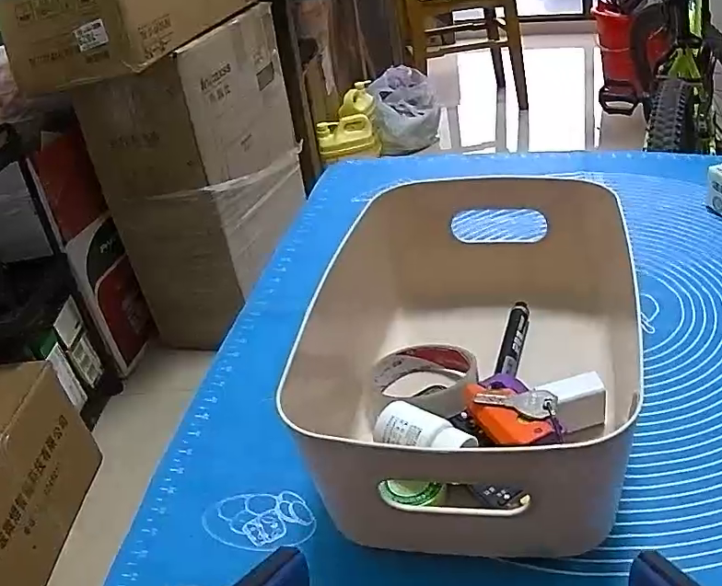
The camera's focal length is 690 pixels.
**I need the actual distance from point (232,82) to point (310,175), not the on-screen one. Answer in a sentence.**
Point (232,82) and point (310,175) sit about 0.44 metres from each other.

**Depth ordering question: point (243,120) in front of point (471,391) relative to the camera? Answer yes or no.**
no

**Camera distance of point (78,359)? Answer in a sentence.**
The distance between the lens and point (78,359) is 1.28 metres.

